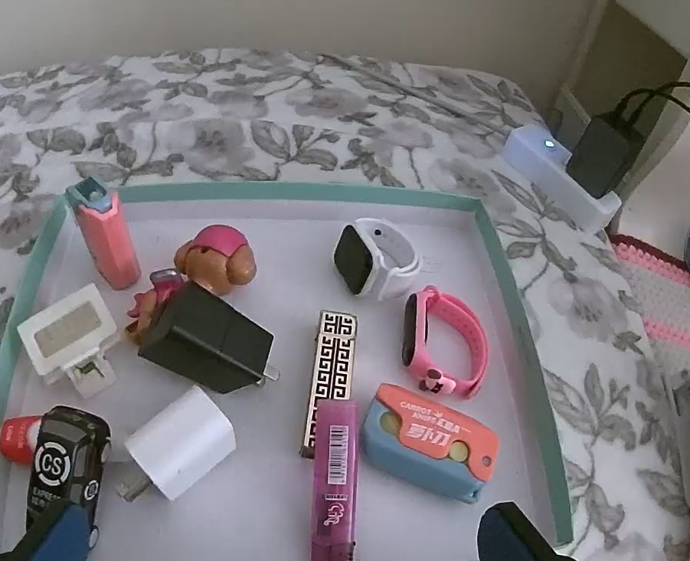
nearer the camera? the lighter seen at (333,488) or the toy car seen at (63,465)
the toy car
camera to the tray seen at (424,419) distance pls
Use centimeters.
21.9 cm
Tell me the distance between the toy car seen at (63,465) and the surface at (527,302). Use centimeters.
29.4 cm
please estimate depth for the surface at (372,403)
Use centimeters.
22.4 cm
